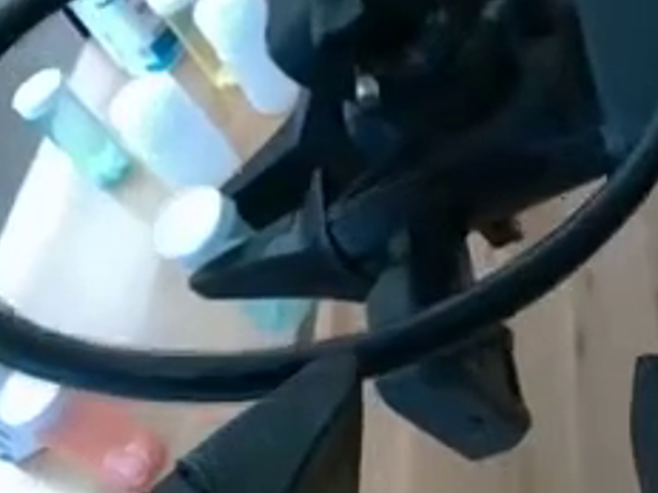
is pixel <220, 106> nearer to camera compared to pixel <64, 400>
No
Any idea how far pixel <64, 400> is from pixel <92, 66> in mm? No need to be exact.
321
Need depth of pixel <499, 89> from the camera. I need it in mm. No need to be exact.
220
